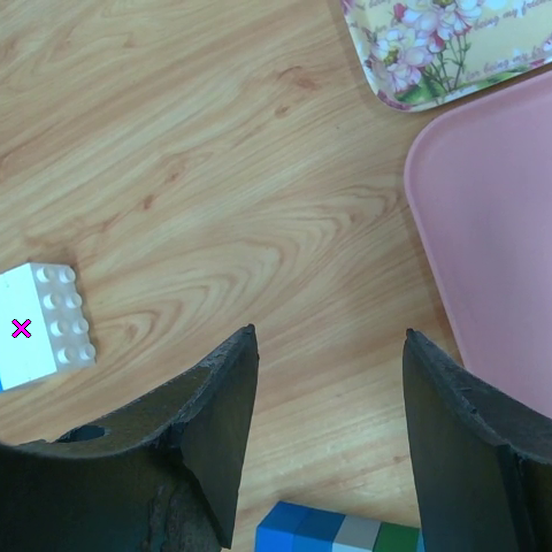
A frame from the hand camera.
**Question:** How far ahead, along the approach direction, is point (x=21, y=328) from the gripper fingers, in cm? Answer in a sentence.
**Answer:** Along the gripper's pointing direction, point (x=21, y=328) lies ahead of the fingertips by 7 cm.

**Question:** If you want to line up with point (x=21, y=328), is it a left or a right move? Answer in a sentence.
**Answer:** To bring the tool in line with point (x=21, y=328), nudge it left.

